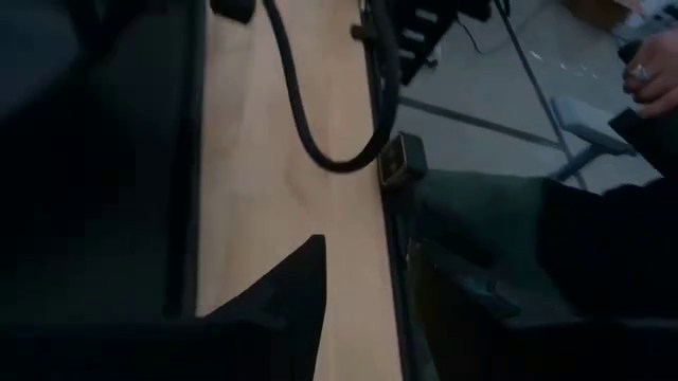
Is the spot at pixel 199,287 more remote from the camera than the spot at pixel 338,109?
no
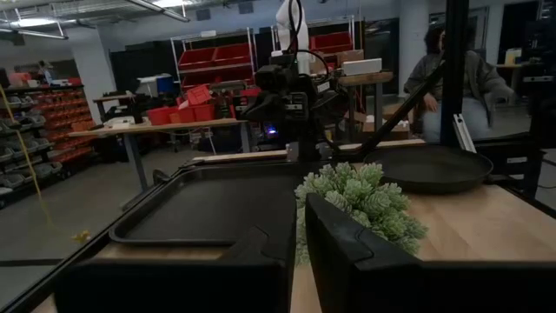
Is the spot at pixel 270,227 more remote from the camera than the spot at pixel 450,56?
no
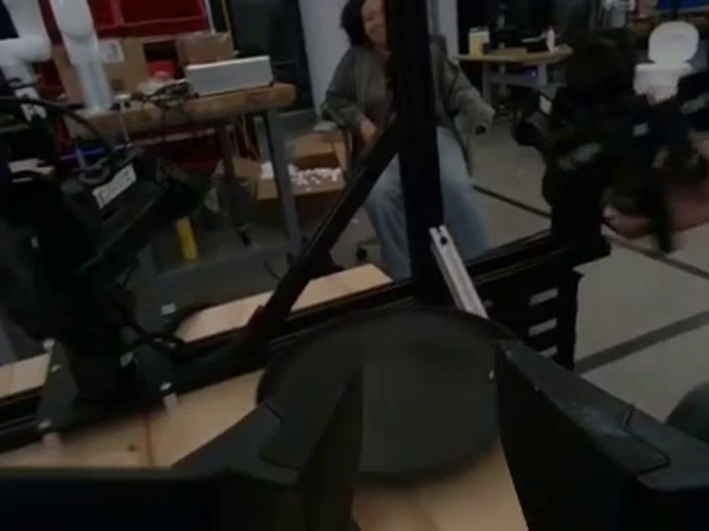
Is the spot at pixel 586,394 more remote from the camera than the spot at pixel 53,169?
no
